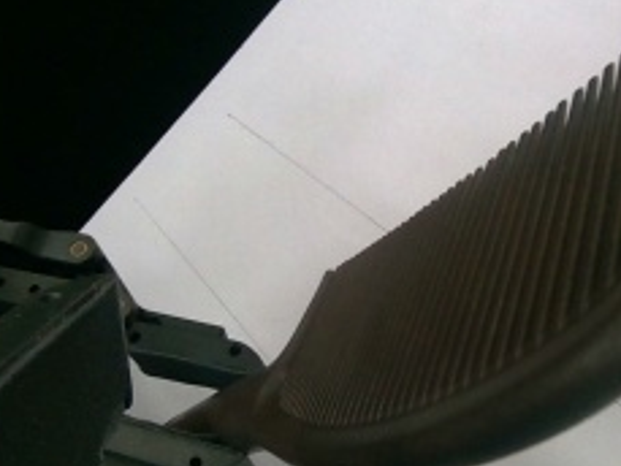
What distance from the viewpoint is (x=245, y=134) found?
422 mm

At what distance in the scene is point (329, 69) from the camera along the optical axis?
401 mm

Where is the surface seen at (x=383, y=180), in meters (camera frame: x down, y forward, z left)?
(-0.029, 0.327, -0.041)

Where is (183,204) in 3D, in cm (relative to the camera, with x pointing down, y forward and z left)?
(-1.9, 42.5, 8.9)

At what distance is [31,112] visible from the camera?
96.7 centimetres

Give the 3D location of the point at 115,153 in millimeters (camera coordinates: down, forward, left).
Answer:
(-138, 1068, 338)

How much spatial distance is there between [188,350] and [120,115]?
37.66 inches

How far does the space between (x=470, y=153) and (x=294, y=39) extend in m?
0.195

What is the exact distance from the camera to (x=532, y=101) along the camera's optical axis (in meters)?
0.293

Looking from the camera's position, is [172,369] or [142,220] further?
[142,220]

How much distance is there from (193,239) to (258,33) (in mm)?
179

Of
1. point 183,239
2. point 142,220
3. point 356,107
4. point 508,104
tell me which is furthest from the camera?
point 142,220

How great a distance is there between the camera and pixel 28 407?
0.219ft

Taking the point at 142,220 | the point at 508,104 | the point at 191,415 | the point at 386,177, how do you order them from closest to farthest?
1. the point at 191,415
2. the point at 508,104
3. the point at 386,177
4. the point at 142,220

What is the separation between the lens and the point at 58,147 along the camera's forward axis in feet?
3.316

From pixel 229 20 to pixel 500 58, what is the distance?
839mm

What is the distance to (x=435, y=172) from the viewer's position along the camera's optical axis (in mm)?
308

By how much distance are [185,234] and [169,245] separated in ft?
0.049

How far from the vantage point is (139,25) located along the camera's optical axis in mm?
997

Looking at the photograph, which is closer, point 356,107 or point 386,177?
point 386,177

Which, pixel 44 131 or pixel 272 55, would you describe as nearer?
pixel 272 55

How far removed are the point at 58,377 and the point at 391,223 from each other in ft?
0.816

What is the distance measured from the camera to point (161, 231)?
16.73 inches
